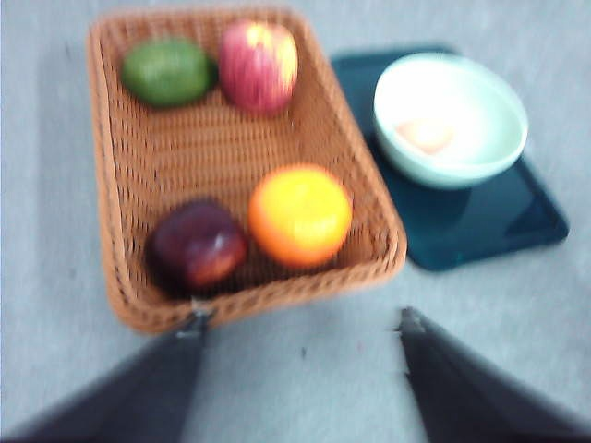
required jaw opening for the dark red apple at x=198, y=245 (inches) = 2.4
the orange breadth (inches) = 2.9
